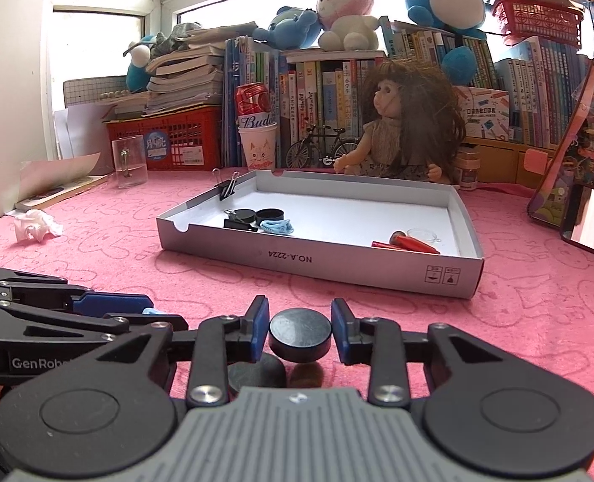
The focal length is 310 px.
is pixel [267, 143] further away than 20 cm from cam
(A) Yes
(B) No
(A)

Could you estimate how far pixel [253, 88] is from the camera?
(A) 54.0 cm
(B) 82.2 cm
(A)

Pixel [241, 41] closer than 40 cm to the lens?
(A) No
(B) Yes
(A)

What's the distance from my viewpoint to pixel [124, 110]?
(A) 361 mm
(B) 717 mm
(B)

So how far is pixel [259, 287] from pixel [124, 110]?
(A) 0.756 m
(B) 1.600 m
(A)

